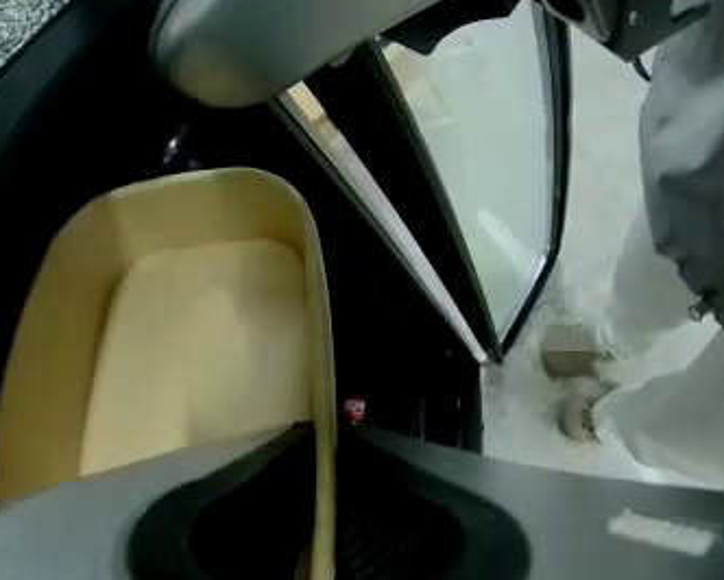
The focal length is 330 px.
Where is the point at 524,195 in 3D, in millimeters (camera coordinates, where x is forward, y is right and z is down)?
(601, 315, -177)

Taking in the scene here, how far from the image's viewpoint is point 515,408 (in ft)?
2.836

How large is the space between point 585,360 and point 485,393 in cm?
28.1

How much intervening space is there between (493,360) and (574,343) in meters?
0.220

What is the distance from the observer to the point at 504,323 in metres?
0.883

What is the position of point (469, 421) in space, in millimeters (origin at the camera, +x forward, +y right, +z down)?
(836, 287, 344)

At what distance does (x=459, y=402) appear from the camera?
863 mm

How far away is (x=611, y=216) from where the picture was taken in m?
0.941

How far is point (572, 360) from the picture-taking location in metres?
0.825

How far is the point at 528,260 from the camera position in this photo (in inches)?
32.25

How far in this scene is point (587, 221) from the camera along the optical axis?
37.95 inches

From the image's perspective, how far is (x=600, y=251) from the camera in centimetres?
91.8
